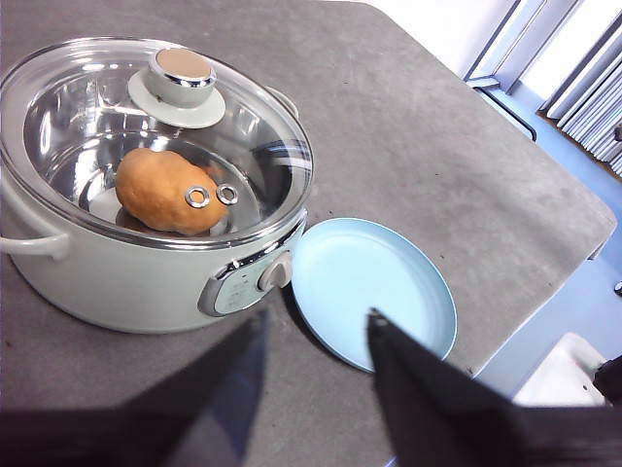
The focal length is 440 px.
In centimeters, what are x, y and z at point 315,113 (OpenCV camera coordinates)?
(-0.4, -19.3, 70.5)

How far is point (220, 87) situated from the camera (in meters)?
0.424

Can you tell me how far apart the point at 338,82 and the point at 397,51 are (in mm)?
283

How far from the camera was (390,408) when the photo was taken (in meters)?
0.108

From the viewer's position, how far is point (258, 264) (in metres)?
0.334

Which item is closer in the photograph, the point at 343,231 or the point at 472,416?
the point at 472,416

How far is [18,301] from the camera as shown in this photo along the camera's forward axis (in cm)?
36.5

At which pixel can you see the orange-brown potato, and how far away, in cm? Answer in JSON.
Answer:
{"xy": [167, 191], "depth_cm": 35.1}

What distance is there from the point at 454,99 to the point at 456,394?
954mm

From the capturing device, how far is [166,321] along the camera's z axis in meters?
0.349

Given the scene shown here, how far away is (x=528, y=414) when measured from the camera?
0.184ft

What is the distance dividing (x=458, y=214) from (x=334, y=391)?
0.373m

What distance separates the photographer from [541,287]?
0.631m

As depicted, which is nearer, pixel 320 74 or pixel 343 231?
pixel 343 231

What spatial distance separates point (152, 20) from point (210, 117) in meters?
0.475

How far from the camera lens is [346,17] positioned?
1018mm

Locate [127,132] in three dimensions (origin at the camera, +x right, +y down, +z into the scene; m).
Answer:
(-0.168, -0.090, 0.392)

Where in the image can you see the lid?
(155,137)

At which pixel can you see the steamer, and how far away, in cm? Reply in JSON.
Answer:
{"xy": [125, 277], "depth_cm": 30.4}

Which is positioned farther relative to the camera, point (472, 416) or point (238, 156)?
point (238, 156)
